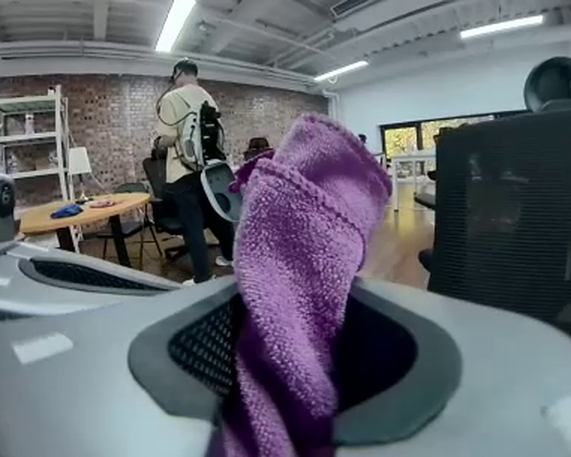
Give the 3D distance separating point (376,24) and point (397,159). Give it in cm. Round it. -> 203cm.
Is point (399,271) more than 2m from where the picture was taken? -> No.
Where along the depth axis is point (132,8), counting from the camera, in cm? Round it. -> 160cm.
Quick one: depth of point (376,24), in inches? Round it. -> 87in.
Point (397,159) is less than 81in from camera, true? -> No.
